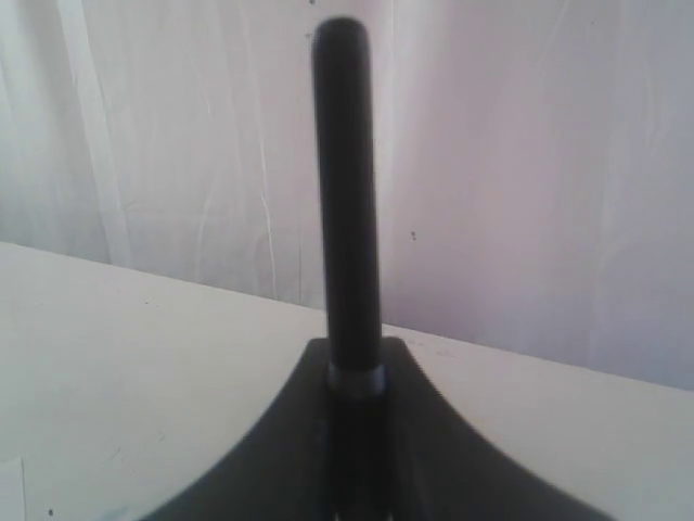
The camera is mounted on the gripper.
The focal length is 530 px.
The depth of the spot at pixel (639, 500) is 40.5 cm.
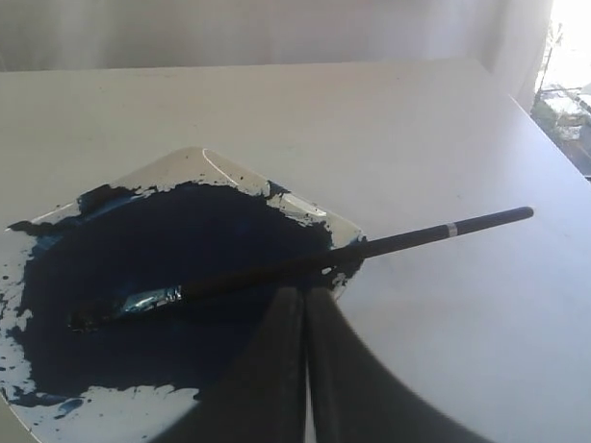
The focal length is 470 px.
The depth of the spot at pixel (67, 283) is 34.6 cm.
